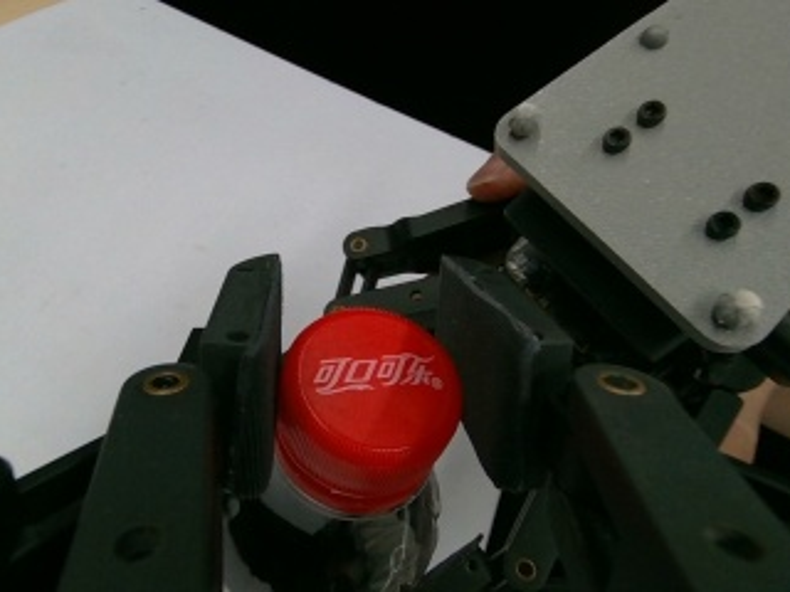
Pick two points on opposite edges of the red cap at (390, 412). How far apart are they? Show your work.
Physical size ≈ 3.0 cm
Edges: (281, 406), (460, 417)
Size in pixels = √((460 - 281)² + (417 - 406)²) = 179 px
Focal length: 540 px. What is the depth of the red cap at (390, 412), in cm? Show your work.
Distance = focal length · physical size / size in pixels = 540 · 3.0 / 179 = 9.1 cm
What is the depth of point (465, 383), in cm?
9.7
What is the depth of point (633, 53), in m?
0.105
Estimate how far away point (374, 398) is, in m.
0.088
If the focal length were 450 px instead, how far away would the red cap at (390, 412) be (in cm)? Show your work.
Distance = focal length · physical size / size in pixels = 450 · 3.0 / 179 = 7.5 cm
